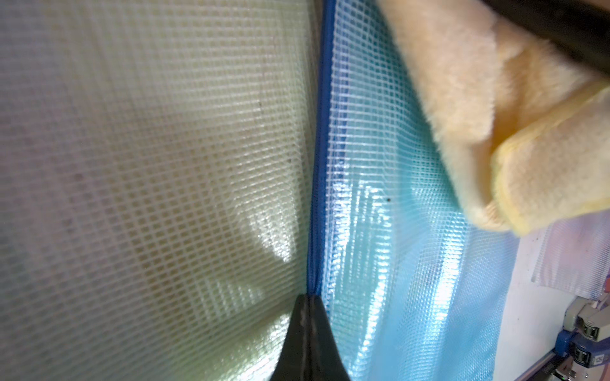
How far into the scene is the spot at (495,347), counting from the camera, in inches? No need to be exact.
8 in
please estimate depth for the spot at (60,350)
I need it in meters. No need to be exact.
0.07 m
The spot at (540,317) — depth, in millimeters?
269 mm
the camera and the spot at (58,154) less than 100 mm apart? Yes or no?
yes
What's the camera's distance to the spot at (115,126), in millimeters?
61 mm
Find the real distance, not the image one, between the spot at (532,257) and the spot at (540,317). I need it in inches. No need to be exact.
4 in
